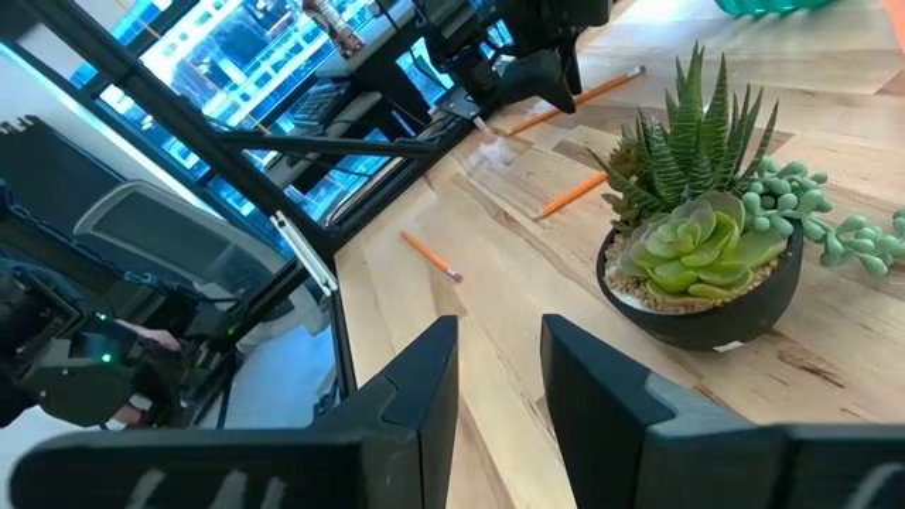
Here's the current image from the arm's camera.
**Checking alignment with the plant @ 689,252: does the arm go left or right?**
Right.

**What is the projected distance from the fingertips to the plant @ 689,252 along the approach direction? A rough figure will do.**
4 in.

